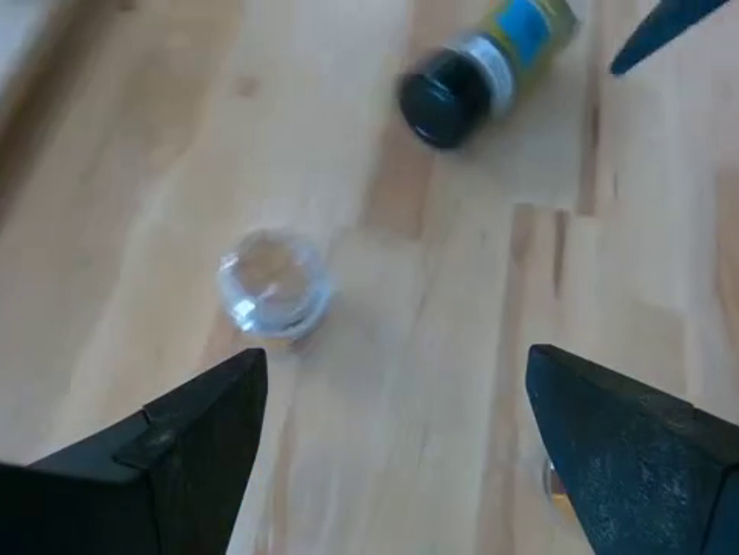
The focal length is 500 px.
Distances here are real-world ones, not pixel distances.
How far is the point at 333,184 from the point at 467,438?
0.457ft

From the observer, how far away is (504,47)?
243 millimetres

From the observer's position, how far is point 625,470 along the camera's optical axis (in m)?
0.07

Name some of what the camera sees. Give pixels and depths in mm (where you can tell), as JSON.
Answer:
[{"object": "tipped jar", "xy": [481, 70], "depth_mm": 240}, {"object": "clear-lidded jar", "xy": [273, 285]}]

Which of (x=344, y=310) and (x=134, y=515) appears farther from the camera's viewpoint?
(x=344, y=310)

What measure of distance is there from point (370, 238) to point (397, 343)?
54 millimetres

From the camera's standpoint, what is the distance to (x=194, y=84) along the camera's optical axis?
27.7 cm

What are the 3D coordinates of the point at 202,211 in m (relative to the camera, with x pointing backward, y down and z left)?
(-0.248, -0.033, 0.085)

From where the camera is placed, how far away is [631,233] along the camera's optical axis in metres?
0.26

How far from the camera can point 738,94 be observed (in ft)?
0.98

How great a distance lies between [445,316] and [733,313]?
0.462ft

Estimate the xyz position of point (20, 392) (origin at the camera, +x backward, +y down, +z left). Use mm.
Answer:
(-210, 51, 154)

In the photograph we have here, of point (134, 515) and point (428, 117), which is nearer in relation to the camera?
point (134, 515)

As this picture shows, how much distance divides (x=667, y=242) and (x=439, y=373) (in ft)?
0.45

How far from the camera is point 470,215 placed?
258 millimetres

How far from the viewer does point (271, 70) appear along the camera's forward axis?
0.28m

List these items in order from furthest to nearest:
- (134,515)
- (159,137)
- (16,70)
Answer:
(159,137), (16,70), (134,515)

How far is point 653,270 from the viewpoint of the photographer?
25.3cm
